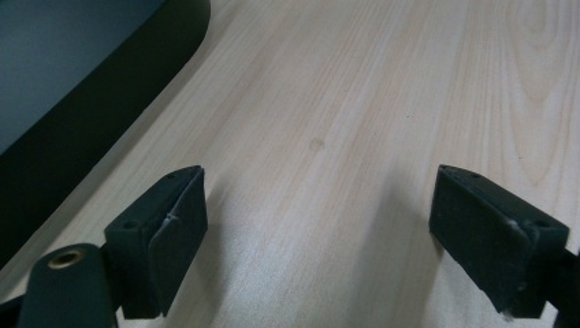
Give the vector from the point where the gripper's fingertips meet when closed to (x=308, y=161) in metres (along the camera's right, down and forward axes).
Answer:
(-0.003, -0.008, 0.002)

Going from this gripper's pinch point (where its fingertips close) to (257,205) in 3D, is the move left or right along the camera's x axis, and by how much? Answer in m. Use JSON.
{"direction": "left", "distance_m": 0.021}

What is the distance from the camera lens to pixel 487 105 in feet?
0.42

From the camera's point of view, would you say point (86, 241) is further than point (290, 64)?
No

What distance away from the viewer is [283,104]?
129 millimetres

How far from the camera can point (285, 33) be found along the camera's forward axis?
0.15 meters

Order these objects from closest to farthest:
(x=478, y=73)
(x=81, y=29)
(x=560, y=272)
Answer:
(x=560, y=272)
(x=81, y=29)
(x=478, y=73)

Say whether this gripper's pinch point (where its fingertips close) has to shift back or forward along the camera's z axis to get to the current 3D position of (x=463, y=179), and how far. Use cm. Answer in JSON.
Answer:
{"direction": "back", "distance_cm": 3.7}

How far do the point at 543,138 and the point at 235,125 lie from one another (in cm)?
12.7

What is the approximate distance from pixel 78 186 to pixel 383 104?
125 mm

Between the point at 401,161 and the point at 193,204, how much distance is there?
0.08 meters

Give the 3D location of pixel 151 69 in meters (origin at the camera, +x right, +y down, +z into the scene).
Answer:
(-0.057, -0.039, 0.121)

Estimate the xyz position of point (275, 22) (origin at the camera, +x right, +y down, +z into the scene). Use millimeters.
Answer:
(-8, -75, 156)

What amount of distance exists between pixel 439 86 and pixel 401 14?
54 millimetres

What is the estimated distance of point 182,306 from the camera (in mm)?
90

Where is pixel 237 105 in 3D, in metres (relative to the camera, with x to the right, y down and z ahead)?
(-0.023, -0.025, 0.128)

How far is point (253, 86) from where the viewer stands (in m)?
0.13

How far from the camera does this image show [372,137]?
12.1 cm

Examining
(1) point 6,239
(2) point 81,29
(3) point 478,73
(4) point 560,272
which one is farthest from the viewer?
(3) point 478,73

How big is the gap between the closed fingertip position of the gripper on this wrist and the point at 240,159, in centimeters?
3.1

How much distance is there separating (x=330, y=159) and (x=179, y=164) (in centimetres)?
5.8

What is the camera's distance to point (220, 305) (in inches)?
3.57

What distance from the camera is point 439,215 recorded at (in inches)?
3.38

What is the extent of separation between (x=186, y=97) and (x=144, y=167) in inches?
1.44

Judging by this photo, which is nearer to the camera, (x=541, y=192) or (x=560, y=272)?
(x=560, y=272)

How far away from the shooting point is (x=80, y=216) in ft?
0.34

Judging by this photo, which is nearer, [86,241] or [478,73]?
[86,241]
